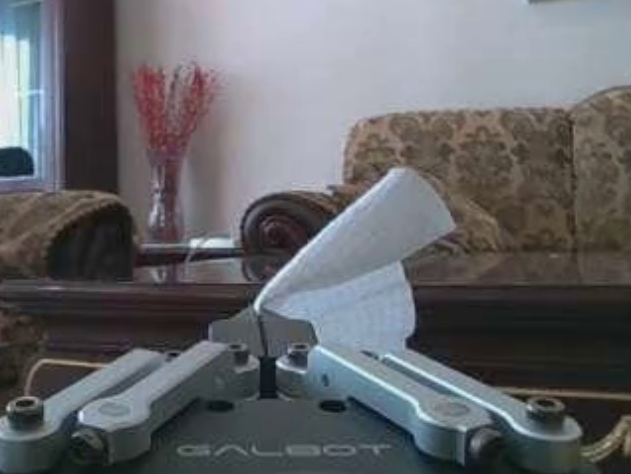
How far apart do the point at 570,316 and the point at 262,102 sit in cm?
254.5

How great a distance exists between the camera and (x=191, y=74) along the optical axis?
3.256 meters

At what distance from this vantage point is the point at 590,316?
767mm

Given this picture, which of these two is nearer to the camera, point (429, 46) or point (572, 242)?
point (572, 242)

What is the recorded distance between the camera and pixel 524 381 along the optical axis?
803 mm

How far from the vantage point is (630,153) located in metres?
2.466

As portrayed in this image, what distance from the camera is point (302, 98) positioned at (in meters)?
3.137

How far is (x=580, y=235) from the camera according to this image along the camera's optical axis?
244.8cm

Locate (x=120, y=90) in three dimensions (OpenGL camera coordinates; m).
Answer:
(-0.891, 0.668, -3.423)

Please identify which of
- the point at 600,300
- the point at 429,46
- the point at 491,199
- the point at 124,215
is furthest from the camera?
the point at 429,46

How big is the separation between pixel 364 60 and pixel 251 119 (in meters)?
0.531

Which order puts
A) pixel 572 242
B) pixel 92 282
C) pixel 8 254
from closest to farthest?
pixel 92 282 < pixel 8 254 < pixel 572 242

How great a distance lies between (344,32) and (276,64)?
0.309 metres

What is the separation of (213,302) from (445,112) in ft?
6.448

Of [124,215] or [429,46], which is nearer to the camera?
[124,215]

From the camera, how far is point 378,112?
3026 millimetres

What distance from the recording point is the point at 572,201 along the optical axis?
252.0 centimetres

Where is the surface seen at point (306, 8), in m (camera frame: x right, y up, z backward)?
(-0.037, 0.934, -3.120)

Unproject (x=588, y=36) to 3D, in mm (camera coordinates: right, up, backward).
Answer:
(946, 705, -2778)

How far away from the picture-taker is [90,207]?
5.839 ft

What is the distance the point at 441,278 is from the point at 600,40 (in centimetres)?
221.0

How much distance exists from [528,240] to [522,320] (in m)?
1.706

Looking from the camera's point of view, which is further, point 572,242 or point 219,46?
point 219,46
